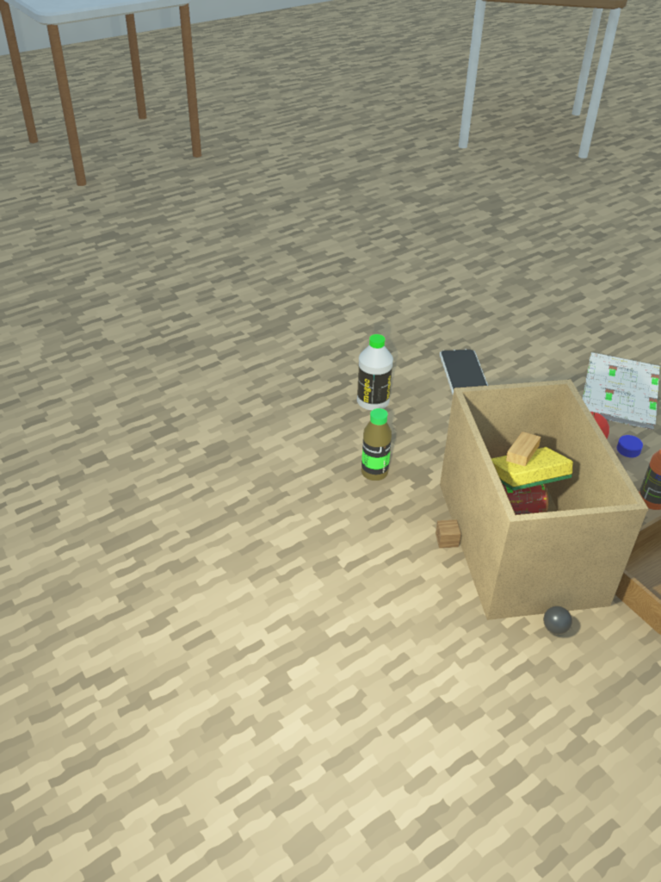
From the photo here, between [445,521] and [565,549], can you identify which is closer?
[565,549]

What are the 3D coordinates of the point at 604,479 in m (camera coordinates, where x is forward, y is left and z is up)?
(1.263, -0.417, -0.058)

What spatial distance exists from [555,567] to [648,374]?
0.710 m

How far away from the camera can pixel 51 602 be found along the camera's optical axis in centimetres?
129.0

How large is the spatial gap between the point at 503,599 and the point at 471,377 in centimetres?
61.0

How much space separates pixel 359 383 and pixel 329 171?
3.690 ft

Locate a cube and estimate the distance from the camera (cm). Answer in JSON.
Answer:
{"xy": [447, 533], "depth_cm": 136.9}

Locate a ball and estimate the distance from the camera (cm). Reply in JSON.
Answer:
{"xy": [558, 620], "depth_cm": 123.6}

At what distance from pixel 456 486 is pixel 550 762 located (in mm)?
460

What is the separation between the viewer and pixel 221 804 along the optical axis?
1056mm

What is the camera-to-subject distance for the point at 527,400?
4.545ft

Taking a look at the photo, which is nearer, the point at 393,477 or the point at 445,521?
the point at 445,521

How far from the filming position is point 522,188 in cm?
245.8

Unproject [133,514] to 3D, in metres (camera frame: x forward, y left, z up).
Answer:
(1.433, 0.339, -0.127)

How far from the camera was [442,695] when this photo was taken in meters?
1.180

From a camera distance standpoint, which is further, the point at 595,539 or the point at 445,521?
the point at 445,521

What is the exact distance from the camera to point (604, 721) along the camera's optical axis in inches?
45.46

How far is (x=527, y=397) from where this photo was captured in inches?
54.34

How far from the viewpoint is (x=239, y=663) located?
3.981ft
